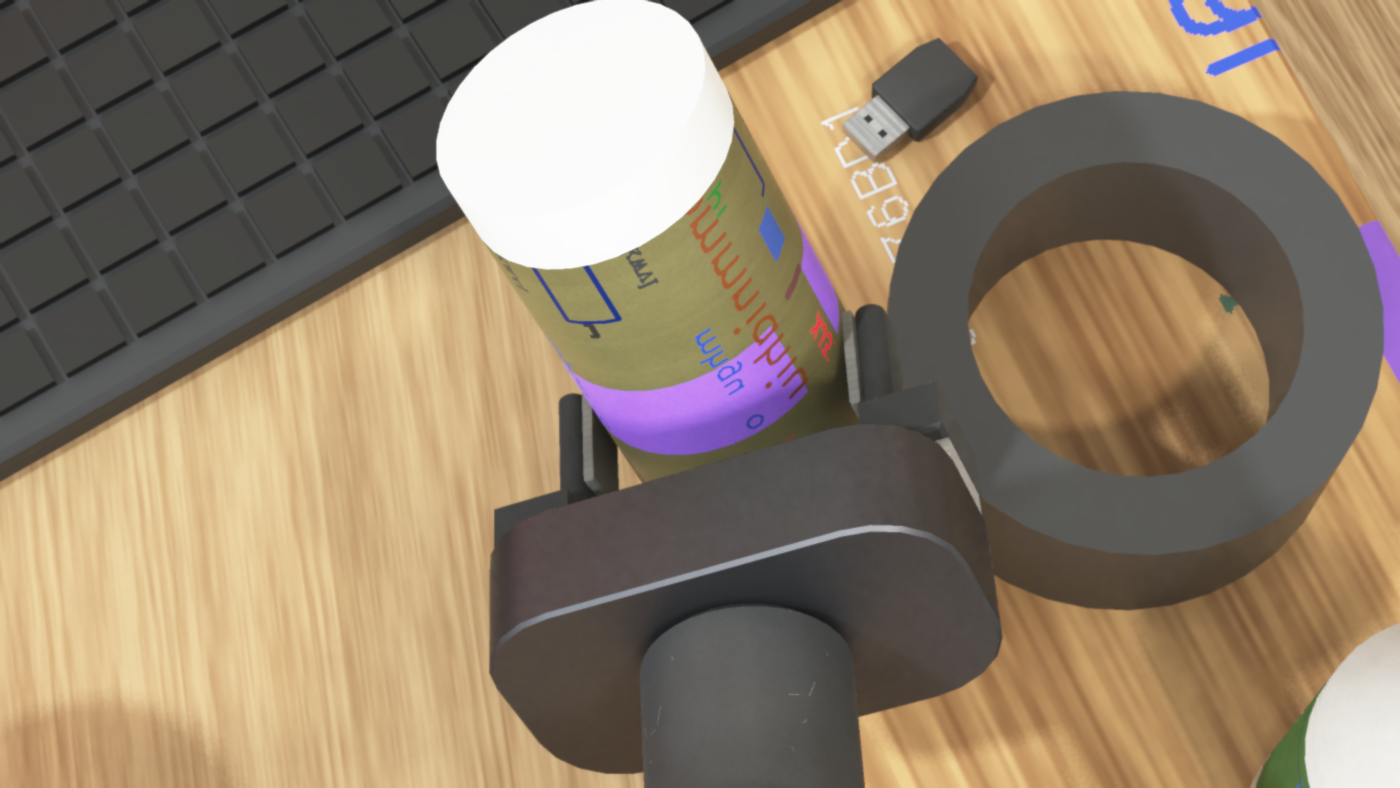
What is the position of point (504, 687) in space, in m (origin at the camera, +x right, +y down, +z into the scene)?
(-0.038, 0.057, 0.576)

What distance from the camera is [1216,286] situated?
0.727 metres

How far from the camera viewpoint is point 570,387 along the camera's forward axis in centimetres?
72.1

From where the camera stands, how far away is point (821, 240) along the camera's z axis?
2.405 ft

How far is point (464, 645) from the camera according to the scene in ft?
2.298

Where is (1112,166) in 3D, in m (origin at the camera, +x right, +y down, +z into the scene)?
(0.095, -0.053, 0.688)

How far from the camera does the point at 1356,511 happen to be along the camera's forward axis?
708mm

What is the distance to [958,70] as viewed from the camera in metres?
0.739

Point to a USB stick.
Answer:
[911, 99]

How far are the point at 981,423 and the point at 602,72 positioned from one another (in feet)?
0.479

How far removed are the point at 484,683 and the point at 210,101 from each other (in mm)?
159

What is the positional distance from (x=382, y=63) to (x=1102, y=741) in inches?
9.41

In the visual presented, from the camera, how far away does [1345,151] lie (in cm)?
149.3

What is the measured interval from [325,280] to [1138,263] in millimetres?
198

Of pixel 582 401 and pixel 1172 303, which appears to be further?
pixel 1172 303

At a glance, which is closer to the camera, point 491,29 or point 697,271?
point 697,271

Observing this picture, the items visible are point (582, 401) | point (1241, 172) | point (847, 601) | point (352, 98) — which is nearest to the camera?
point (847, 601)

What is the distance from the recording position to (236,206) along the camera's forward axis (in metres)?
0.722

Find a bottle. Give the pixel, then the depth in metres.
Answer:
[647,236], 0.554 metres
